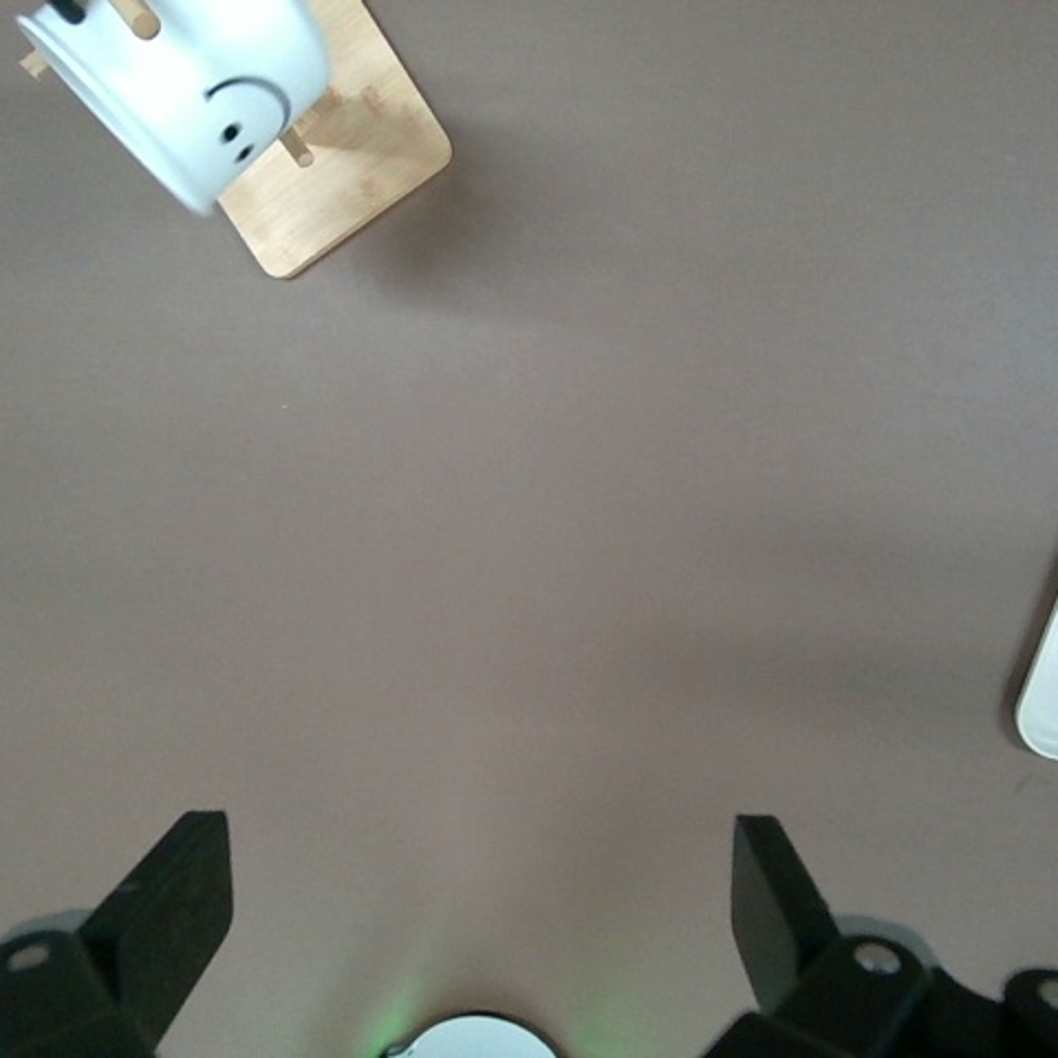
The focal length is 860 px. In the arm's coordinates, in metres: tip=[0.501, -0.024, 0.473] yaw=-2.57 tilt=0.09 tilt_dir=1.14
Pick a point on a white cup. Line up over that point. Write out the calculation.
White cup: pixel (199, 98)
Spot straight below the gripper: (571, 534)
Offset right in the picture ≈ -0.129 m
Offset up in the picture ≈ 0.211 m
Picture right, in the arm's axes = (cos(yaw), sin(yaw)) = (cos(-2.57), sin(-2.57)) = (-0.841, -0.541)
Picture up, in the arm's axes = (-sin(yaw), cos(yaw)) = (0.541, -0.841)
Move = offset right × picture right + offset up × picture up = -0.129 × (-0.841, -0.541) + 0.211 × (0.541, -0.841) = (0.223, -0.108) m
Target = tip + move = (0.501, -0.024) + (0.223, -0.108) = (0.724, -0.132) m
Distance to move = √(0.223² + (-0.108)²) = 0.248 m
Lined up before moving (within 0.02 m)? 0.248 ≥ 0.02, so no
